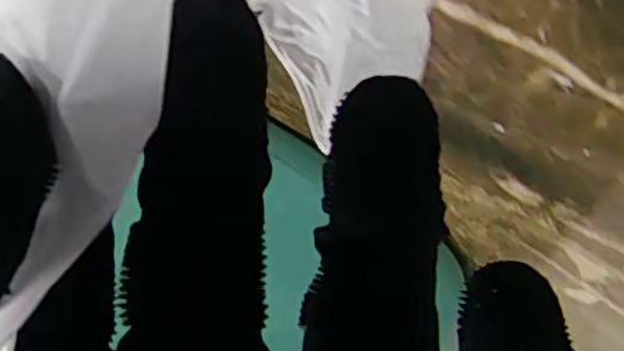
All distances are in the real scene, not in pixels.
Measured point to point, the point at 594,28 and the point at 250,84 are 70 millimeters apart.
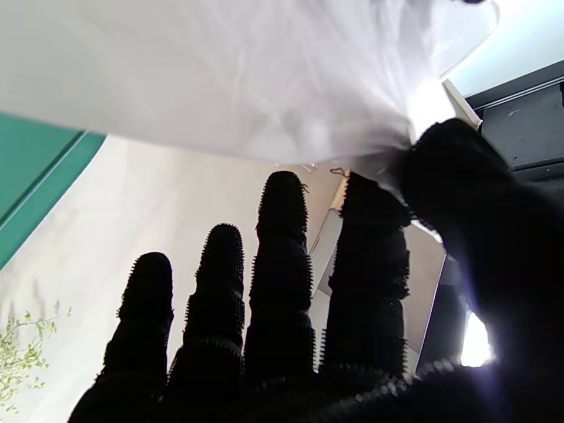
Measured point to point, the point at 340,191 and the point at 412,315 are 456 millimeters apart.
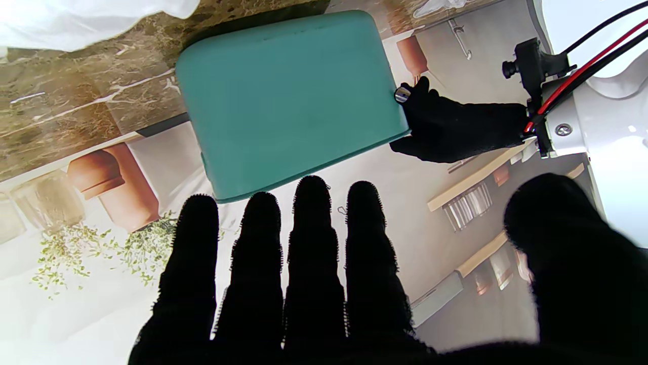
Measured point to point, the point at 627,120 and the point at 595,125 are 21 millimeters apart.
